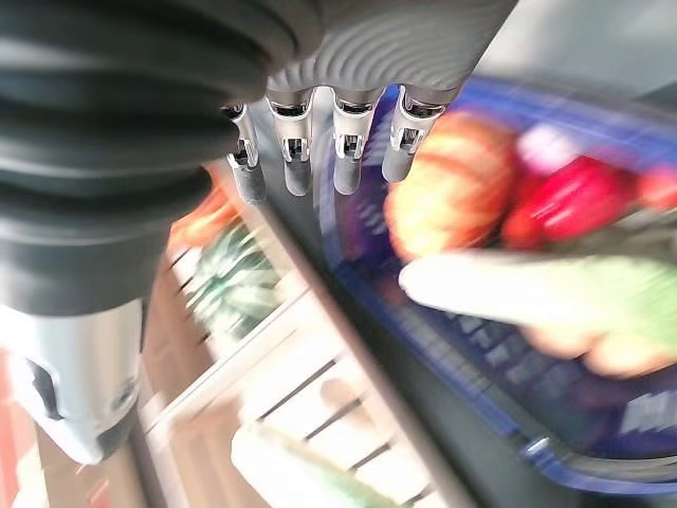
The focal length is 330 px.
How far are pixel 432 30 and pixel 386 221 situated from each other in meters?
0.506

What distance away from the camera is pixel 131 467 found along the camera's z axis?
55.9cm

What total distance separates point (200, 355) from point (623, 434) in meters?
0.681

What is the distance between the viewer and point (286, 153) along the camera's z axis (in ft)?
0.520

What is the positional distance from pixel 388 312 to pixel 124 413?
1.453ft

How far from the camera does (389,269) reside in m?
0.561

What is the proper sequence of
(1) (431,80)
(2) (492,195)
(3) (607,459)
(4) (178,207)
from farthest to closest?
(2) (492,195), (3) (607,459), (1) (431,80), (4) (178,207)

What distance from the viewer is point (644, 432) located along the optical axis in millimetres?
318

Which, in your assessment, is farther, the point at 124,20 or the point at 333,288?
the point at 333,288

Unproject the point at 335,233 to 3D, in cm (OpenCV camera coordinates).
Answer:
(2.3, -6.0, 54.3)

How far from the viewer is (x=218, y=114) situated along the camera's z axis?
0.200ft

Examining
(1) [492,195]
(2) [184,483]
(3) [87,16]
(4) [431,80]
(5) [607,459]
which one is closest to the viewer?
(3) [87,16]

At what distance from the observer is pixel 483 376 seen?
1.368 ft

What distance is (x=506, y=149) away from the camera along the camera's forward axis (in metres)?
0.416

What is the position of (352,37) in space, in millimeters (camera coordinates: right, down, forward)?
(6, -48, 70)

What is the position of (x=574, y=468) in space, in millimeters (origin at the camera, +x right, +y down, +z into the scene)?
(254, 199, 336)

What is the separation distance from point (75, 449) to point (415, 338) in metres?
0.431

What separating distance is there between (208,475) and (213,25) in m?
0.678

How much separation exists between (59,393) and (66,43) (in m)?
0.060

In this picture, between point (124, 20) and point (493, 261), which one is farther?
point (493, 261)

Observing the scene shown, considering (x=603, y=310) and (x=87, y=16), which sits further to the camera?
(x=603, y=310)

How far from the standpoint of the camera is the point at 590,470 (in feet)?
1.064

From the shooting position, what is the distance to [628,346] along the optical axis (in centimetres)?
38.2
